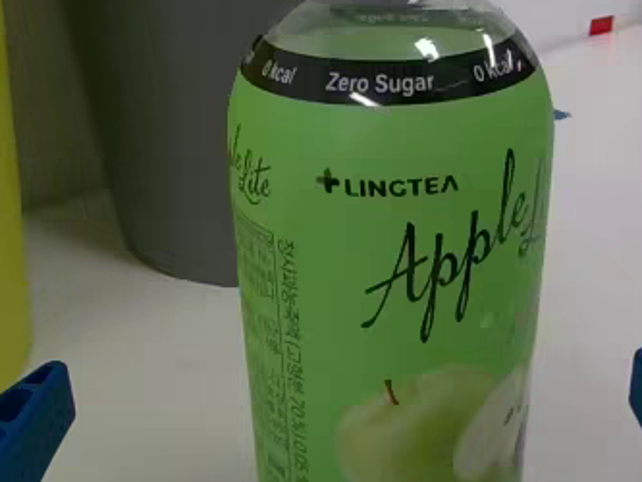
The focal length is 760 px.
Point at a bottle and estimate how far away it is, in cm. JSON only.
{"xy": [394, 315], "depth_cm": 13.1}
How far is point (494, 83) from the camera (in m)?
0.124
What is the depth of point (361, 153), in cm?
12.0
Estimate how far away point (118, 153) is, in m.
0.365
